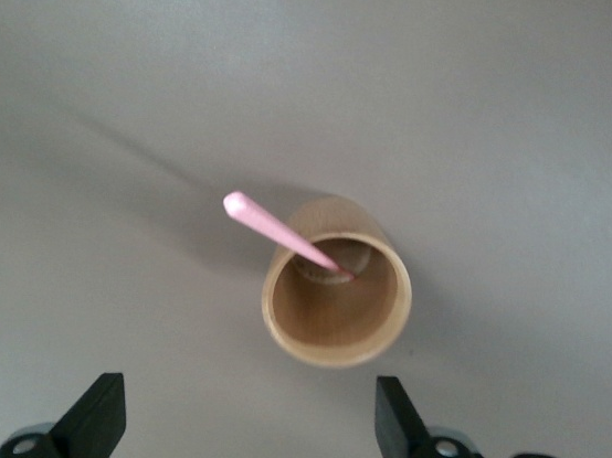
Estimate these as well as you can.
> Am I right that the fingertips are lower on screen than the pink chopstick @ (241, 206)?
yes
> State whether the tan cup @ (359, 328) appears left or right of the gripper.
right
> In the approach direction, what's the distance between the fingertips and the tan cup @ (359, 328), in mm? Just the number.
108
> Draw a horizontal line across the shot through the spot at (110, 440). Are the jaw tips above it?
yes
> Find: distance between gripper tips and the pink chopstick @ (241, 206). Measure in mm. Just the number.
70
